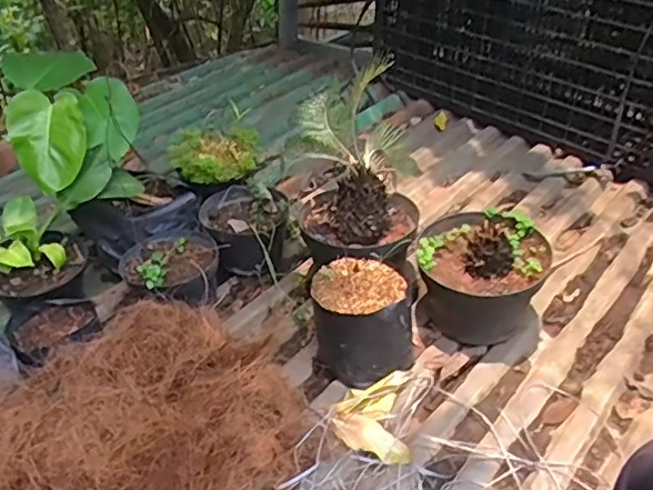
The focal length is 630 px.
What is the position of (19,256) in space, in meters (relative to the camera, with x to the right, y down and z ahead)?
(-0.485, 0.018, 0.978)

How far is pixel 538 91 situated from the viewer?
1.564 meters

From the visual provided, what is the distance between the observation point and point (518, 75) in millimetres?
1594

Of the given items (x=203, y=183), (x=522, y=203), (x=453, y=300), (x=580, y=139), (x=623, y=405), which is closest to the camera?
(x=623, y=405)

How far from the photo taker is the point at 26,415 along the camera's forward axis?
2.535 feet

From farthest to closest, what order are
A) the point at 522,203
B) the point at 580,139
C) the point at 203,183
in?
the point at 580,139
the point at 522,203
the point at 203,183

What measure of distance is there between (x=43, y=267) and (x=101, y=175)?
0.186 m

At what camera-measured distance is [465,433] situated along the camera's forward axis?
0.940 m

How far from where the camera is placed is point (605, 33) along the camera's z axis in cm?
141.9

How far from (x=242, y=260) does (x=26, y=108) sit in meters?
0.447

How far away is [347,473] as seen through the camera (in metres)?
0.866

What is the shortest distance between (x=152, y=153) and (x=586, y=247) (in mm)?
1093

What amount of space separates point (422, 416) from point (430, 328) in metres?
0.170

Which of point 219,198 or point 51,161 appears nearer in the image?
point 51,161

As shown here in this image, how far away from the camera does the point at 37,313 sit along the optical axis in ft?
3.214

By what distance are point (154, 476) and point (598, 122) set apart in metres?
1.256

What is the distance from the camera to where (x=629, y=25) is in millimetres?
1384

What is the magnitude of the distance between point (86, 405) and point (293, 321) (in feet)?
1.312

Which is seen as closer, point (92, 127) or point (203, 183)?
point (92, 127)

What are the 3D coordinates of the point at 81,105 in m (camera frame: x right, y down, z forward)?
(-0.397, -0.226, 1.010)

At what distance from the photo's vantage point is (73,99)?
101.5 cm

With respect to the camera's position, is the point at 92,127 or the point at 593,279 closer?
the point at 92,127

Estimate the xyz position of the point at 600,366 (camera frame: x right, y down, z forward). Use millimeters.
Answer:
(453, 201, 1042)
